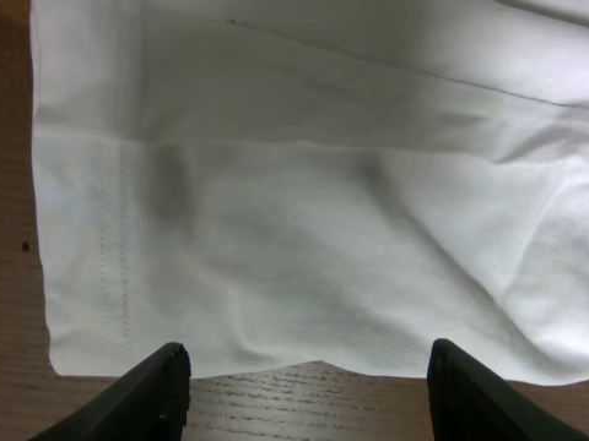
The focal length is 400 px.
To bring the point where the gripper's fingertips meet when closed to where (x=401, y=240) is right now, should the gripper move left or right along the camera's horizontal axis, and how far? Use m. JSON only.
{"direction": "right", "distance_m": 0.038}

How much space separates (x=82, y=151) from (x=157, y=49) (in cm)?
3.8

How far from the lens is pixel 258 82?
12.2 cm

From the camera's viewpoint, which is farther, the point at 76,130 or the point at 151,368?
the point at 76,130

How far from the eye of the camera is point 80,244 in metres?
0.129

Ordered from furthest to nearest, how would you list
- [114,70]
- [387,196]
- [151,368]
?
[387,196], [114,70], [151,368]

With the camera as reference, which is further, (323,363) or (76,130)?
(323,363)

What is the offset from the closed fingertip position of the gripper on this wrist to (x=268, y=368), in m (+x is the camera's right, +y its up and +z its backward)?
(-0.010, -0.022, -0.055)

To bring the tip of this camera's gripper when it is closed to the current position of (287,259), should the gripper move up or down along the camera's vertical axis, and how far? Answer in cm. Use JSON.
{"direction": "up", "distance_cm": 2.0}

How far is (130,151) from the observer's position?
0.404ft

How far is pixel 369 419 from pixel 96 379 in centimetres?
10.7

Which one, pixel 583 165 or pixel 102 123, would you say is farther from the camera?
pixel 583 165

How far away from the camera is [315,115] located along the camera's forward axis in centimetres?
12.7

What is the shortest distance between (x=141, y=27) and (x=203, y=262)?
2.92 inches

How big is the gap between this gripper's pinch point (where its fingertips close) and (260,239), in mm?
51

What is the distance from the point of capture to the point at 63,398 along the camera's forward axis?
0.472 feet

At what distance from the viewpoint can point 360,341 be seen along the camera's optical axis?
151 mm

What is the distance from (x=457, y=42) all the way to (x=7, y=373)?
0.616 ft

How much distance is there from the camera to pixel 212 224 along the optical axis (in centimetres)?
13.2

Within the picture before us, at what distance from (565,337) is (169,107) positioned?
175mm

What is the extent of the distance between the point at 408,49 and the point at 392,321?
9.6 cm

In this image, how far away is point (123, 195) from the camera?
12.7 cm

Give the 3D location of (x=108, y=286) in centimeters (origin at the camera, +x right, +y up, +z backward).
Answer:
(-6.2, -2.2, -13.4)

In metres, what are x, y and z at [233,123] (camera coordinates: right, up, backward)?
(-0.019, 0.030, -0.124)

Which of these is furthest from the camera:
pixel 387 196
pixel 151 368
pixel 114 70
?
pixel 387 196

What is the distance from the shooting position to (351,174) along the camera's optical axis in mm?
133

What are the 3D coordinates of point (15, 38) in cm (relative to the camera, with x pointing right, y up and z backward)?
(-7.8, 5.1, -11.2)
